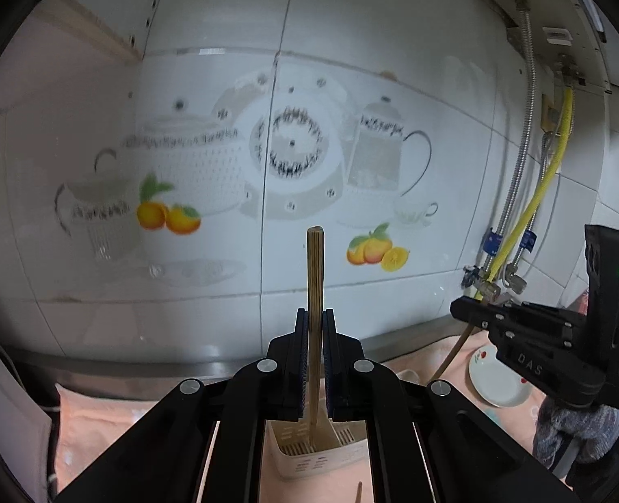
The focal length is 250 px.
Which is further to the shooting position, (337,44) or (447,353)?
(447,353)

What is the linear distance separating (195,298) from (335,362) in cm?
21.9

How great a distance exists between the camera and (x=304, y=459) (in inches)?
7.46

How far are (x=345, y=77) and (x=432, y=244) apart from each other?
10.07 inches

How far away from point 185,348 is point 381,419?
0.30 meters

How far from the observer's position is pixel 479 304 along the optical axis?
0.551 ft

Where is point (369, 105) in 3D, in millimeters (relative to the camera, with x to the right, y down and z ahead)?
(59, -148, 218)

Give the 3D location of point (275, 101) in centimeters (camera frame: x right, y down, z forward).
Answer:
(-3.0, -13.3, 19.2)

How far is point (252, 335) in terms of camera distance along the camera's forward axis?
30.4cm

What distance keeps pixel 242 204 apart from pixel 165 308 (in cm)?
14.9

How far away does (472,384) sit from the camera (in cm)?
39.4

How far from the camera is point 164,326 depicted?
0.26m

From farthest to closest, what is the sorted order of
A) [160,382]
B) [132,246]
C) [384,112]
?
[160,382] → [384,112] → [132,246]

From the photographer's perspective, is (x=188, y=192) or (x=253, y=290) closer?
(x=188, y=192)

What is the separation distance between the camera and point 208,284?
25.2 cm

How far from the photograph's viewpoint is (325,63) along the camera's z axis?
186 millimetres

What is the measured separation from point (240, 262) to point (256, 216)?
52mm

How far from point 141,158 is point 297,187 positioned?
15.3cm

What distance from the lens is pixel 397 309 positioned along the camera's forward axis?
1.230 feet

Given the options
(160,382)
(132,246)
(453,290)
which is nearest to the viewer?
(132,246)

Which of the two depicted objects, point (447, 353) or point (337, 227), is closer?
point (337, 227)

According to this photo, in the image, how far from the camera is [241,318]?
0.29 metres

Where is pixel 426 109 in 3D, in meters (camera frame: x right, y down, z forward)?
(0.137, -0.167, 0.236)
